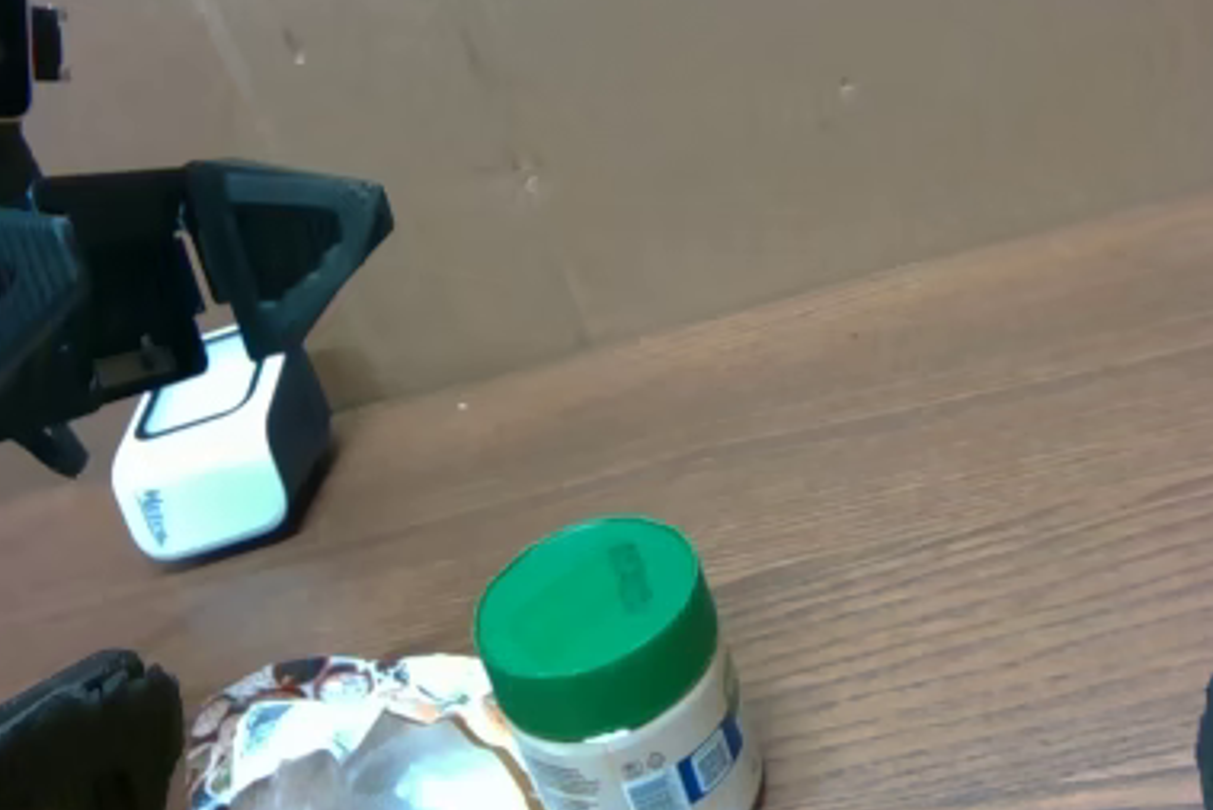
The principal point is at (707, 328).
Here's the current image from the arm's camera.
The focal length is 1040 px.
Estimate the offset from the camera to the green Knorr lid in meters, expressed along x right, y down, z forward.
[-0.029, 0.077, 0.284]
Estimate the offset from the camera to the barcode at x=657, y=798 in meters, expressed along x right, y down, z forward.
[-0.014, 0.127, 0.281]
